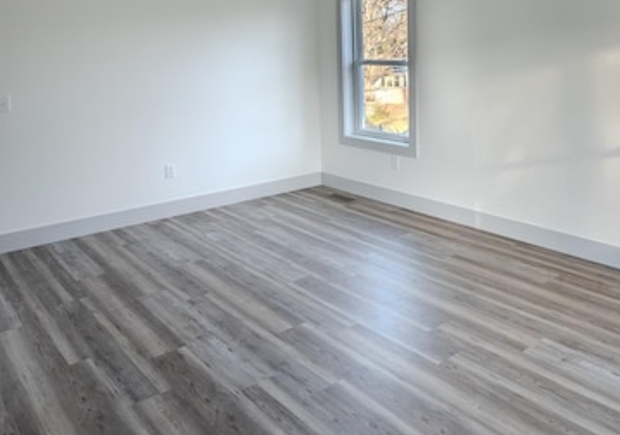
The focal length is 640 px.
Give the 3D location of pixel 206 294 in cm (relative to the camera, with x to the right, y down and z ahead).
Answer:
(-67, 51, 433)

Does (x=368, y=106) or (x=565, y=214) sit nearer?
(x=565, y=214)

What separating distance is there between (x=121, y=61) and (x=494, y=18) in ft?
10.5

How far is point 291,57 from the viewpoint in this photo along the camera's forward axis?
6.86 meters

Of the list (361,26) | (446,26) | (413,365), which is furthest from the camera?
(361,26)

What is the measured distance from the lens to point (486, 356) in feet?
10.8

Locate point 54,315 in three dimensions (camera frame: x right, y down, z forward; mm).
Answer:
(-1565, 602, 4133)

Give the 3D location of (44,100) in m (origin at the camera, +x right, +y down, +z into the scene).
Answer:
(-2.16, -0.95, 5.49)

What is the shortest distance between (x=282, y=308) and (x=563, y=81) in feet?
8.61

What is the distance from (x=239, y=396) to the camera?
10.0 ft

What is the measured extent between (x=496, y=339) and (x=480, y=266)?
1210 millimetres

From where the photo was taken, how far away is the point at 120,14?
5.72 meters

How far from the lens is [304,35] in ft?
22.6

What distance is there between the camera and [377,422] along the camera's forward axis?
277 centimetres

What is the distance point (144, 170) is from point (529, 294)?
12.1ft

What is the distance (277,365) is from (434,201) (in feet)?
10.1

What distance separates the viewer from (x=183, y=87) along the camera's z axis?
618cm

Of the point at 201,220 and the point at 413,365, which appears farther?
the point at 201,220

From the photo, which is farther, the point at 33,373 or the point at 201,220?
the point at 201,220

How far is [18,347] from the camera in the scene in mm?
3696

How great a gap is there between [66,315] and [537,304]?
2.92 metres

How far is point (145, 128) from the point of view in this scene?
6.04 meters

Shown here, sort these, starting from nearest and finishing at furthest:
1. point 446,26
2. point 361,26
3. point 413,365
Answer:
1. point 413,365
2. point 446,26
3. point 361,26
